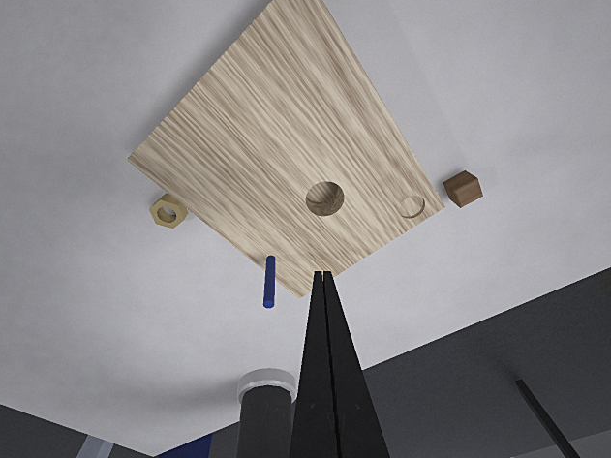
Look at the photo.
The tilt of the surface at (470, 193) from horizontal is 0 deg.
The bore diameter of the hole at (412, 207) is 2 centimetres.
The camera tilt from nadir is 33 deg.
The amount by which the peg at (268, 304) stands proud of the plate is 5 centimetres.
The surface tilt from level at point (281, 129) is 0 deg.
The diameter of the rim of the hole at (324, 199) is 3 centimetres.
